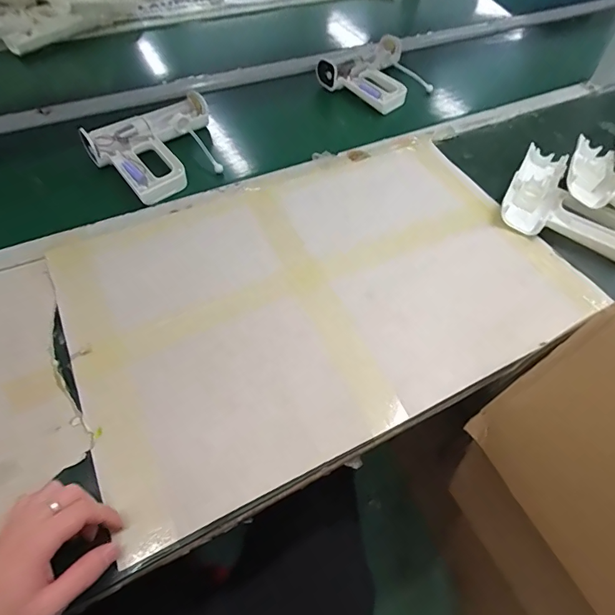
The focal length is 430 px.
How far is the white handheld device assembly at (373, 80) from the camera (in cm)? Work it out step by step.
Edge pixels: (320, 84), (401, 44)
True span ≈ 18.9 cm
Span in pixels = √((401 − 320)² + (84 − 44)²) = 90 px
Distance from the camera = focal length × true span / span in pixels = 430 × 18.9 / 90 = 90.3 cm
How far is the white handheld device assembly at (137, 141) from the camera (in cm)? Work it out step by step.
Edge pixels: (87, 153), (209, 113)
True span ≈ 20.9 cm
Span in pixels = √((209 − 87)² + (153 − 113)²) = 128 px
Distance from the camera = focal length × true span / span in pixels = 430 × 20.9 / 128 = 70.2 cm
